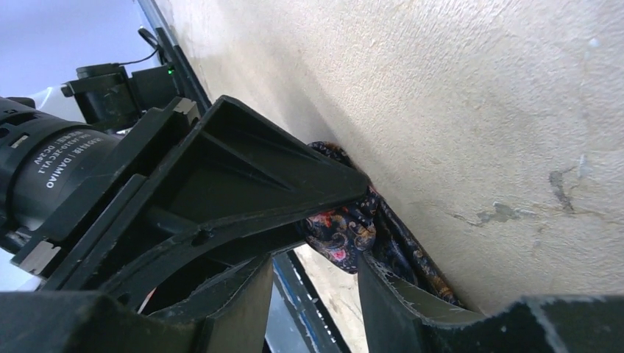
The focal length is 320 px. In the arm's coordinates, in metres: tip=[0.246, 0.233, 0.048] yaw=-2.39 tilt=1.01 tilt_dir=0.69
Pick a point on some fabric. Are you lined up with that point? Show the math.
Fabric: at (360, 227)
Spot straight below the gripper: (381, 223)
Error right in the picture ~ 0.000 m
Error up in the picture ~ 0.006 m
Picture right, in the arm's axes = (cos(yaw), sin(yaw)) = (cos(-2.39), sin(-2.39)) = (-0.731, -0.683)
Picture up, in the arm's axes = (-sin(yaw), cos(yaw)) = (0.683, -0.731)
Move = error right * picture right + error up * picture up = 0.000 * (-0.731, -0.683) + 0.006 * (0.683, -0.731) = (0.004, -0.004) m
Goal = tip + move = (0.246, 0.233) + (0.004, -0.004) = (0.250, 0.229) m
Length of the move = sqrt(0.004**2 + (-0.004)**2) = 0.006 m
Lined up (within 0.02 m)? 0.006 < 0.02, so yes
